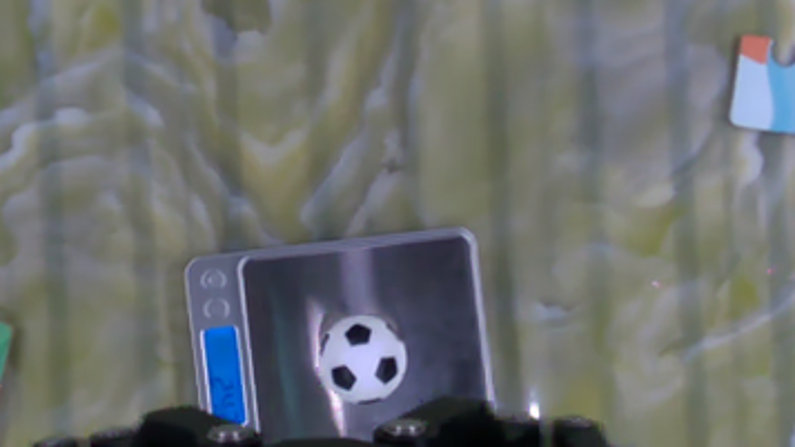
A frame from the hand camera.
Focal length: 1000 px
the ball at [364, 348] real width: 4 cm
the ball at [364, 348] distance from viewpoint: 43 cm
